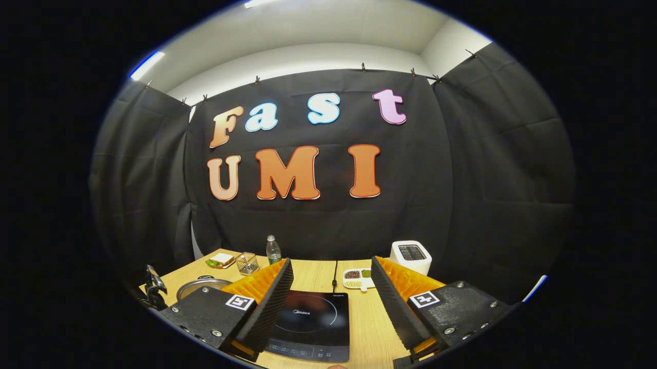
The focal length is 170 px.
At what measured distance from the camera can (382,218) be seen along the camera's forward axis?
0.871 meters

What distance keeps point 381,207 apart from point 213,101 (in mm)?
1577

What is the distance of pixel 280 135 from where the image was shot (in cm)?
89.3

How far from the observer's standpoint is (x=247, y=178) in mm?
900

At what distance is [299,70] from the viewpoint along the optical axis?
929mm

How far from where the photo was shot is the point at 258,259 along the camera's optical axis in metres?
0.810

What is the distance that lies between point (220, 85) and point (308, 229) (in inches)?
63.99

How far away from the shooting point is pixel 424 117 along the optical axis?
2.770ft

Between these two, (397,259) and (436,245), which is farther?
(436,245)

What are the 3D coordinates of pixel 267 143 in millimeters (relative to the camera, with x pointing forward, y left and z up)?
(896, 370, 306)

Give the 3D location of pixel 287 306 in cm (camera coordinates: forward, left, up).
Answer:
(37.0, 13.1, -42.1)

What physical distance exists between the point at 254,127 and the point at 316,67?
73.9cm

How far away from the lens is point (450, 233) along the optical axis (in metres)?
0.809

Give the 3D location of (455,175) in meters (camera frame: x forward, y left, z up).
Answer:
(0.812, -0.803, 0.096)

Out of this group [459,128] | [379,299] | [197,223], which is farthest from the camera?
[197,223]

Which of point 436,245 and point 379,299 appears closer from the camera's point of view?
point 379,299

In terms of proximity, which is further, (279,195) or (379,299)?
(279,195)

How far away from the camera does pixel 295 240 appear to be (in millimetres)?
901

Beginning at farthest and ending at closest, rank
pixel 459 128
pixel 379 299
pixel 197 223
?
1. pixel 197 223
2. pixel 459 128
3. pixel 379 299

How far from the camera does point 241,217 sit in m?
0.908

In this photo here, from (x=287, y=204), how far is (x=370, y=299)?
0.692m

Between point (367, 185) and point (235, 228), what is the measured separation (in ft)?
2.891

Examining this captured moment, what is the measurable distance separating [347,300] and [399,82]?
141.9cm
